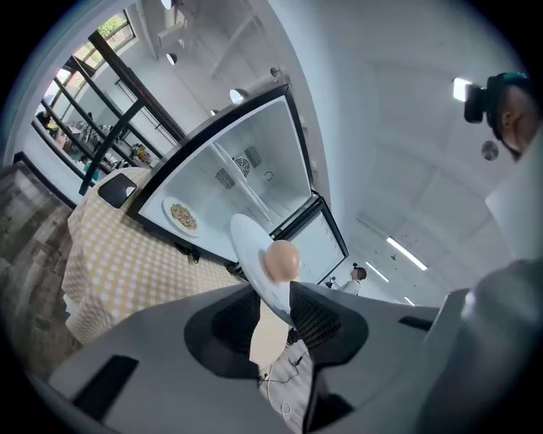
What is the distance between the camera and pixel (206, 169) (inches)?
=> Somewhere near 16.6 inches.
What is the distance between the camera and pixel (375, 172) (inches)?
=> Somewhere near 95.9 inches.
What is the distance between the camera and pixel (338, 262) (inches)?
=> Somewhere near 25.3 inches.
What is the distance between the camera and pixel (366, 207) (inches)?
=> Somewhere near 130.7 inches.
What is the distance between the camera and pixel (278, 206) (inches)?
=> Somewhere near 21.4 inches.
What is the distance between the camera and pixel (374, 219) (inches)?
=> Somewhere near 132.1 inches.
